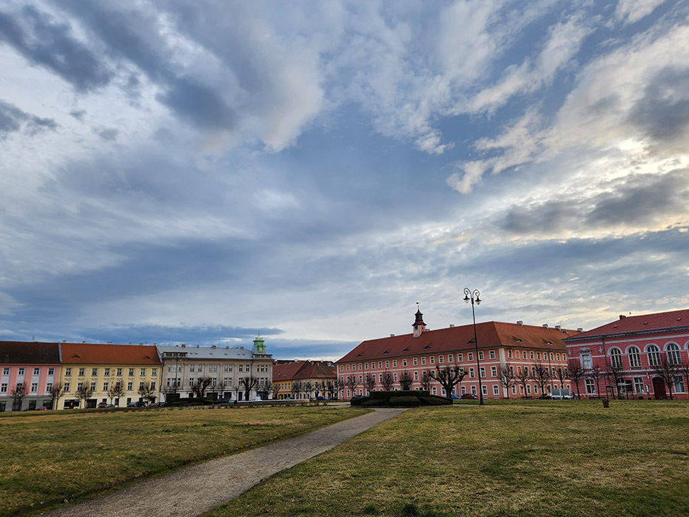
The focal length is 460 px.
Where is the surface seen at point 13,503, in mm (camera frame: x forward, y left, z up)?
(10691, 7753, -5748)

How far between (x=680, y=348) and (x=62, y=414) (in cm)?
7527

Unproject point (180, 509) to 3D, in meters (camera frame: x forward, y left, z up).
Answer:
(10.07, 3.61, -5.54)

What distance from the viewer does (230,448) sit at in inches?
725

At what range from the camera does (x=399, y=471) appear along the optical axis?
40.3 feet

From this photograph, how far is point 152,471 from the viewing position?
14151 millimetres

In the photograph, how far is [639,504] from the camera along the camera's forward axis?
8927mm

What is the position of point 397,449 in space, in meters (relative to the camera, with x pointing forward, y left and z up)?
(16.06, -1.85, -6.73)

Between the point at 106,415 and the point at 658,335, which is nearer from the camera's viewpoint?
the point at 106,415

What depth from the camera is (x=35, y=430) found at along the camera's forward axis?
86.0ft

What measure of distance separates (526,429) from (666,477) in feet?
32.6

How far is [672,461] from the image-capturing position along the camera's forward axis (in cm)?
1243

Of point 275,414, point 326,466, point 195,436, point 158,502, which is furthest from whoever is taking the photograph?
point 275,414

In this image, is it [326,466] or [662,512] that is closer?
[662,512]

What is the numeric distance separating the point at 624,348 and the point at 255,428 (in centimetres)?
6342

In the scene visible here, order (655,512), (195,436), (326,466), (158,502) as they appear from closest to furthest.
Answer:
(655,512) < (158,502) < (326,466) < (195,436)

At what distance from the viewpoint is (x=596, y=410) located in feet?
98.5

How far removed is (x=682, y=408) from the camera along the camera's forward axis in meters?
30.9

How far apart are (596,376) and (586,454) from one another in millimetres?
65222

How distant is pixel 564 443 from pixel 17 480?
1693cm

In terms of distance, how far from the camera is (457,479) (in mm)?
11234

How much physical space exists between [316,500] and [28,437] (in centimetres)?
1905

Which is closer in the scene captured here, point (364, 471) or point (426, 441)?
point (364, 471)
